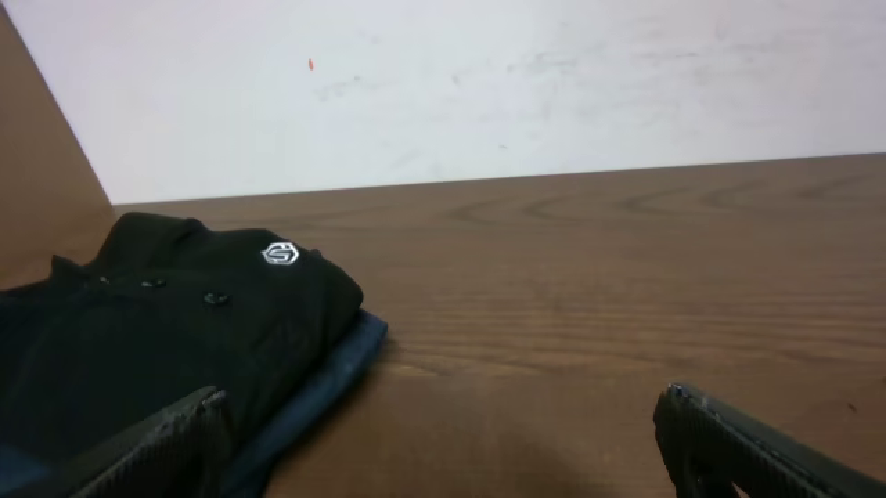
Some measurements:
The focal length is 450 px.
how much do we shift the wrist sideways to center the fingers on the small white logo
Answer in mm. Roughly is fine.
=> left: 102
How far is the plain black garment at (x=180, y=317) from where the fingertips are in mm? Roughly is fine. Just the number.
=> 190
Am I, at my fingertips, closer than 300 mm to the dark blue garment at (x=349, y=360)?
=> yes
